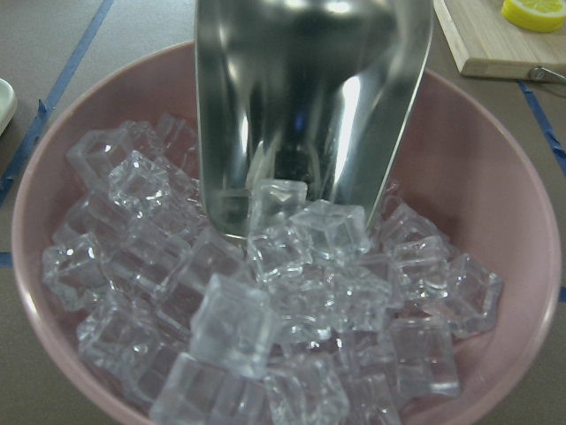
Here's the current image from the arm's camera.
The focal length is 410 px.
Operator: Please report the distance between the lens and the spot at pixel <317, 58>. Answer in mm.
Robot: 179 mm
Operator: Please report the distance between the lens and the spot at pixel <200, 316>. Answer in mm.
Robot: 145 mm
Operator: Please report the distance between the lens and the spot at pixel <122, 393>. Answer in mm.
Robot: 128 mm
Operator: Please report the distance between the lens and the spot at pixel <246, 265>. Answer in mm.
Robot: 163 mm
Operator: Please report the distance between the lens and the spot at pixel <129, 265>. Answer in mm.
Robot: 162 mm
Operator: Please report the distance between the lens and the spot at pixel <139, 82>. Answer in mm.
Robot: 195 mm
